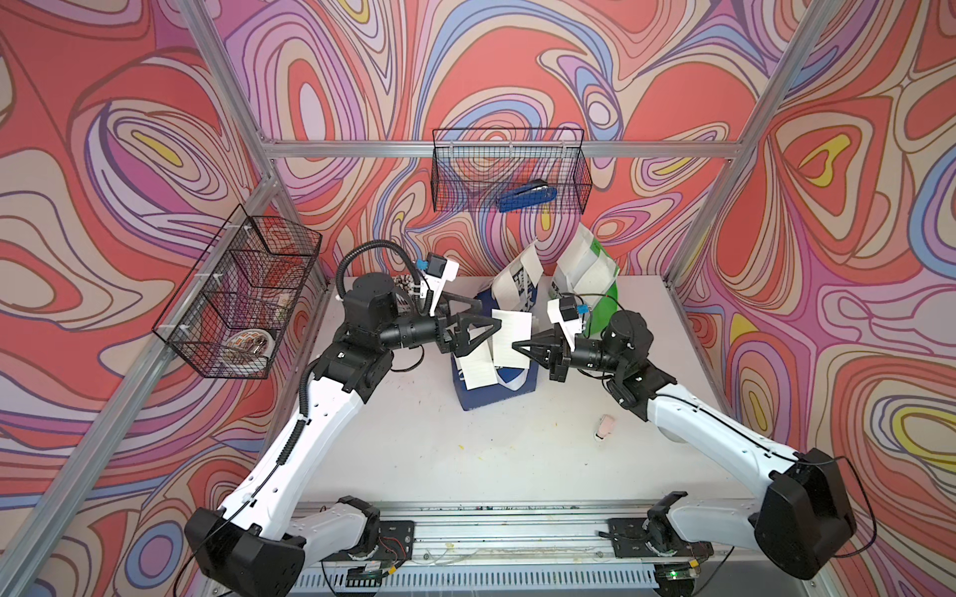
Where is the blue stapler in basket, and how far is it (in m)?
(537, 190), 0.902 m
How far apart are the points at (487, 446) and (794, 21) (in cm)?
110.5
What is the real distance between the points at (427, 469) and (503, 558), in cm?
24.1
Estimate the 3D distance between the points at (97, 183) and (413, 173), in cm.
62.0
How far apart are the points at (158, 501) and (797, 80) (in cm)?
148.0
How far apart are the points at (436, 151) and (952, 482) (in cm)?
107.6
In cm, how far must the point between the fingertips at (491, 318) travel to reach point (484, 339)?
6.3
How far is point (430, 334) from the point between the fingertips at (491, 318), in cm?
11.0
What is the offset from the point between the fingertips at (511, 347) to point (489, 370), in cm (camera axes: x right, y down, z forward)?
-3.8, 6.2, 12.2
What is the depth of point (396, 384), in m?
0.983
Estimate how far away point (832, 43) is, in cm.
69.7
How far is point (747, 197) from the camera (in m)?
0.928
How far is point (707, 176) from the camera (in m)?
0.984
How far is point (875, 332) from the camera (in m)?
0.619
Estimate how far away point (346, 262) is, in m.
0.455
